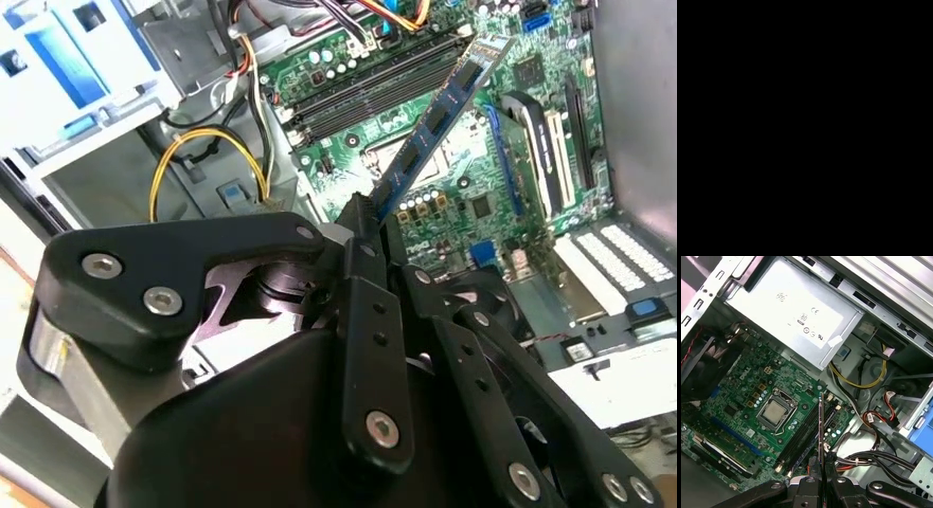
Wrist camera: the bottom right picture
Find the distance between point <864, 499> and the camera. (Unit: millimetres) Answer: Around 92 millimetres.
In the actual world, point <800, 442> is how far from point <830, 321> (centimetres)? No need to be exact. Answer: About 22 centimetres.
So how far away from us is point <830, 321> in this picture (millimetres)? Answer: About 228 millimetres.
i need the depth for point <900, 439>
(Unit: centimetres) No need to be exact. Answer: Around 32 centimetres.
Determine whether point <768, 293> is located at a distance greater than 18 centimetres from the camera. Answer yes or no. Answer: yes
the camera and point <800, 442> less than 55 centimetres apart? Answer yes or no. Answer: yes
